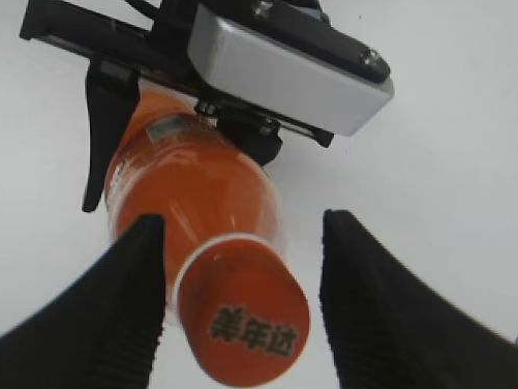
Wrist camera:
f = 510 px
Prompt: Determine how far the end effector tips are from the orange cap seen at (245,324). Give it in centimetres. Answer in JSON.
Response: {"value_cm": 2.2}

